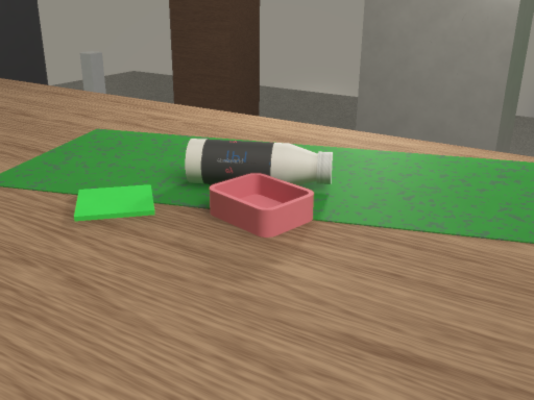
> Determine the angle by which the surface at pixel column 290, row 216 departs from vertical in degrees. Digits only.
0
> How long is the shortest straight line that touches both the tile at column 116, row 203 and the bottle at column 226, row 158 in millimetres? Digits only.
34
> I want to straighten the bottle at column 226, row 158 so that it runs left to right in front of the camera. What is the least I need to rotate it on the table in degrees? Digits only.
8
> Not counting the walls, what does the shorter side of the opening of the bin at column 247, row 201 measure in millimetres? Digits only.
52
